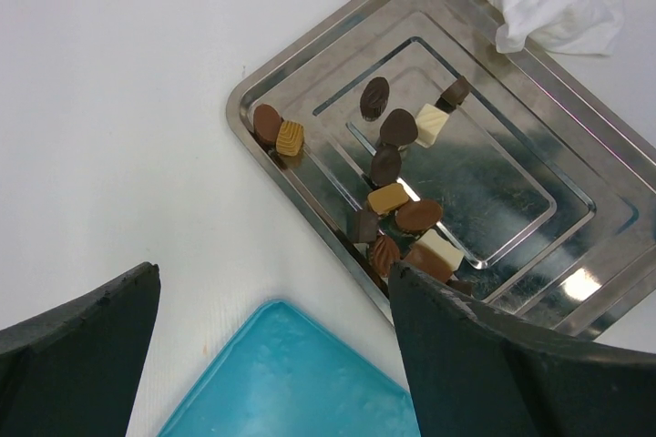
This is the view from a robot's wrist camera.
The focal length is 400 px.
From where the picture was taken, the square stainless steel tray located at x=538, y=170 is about 332 mm away.
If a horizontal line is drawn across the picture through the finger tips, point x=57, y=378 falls below it.
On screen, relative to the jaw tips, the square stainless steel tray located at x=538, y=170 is higher.
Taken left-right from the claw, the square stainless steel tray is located 225 mm to the right.
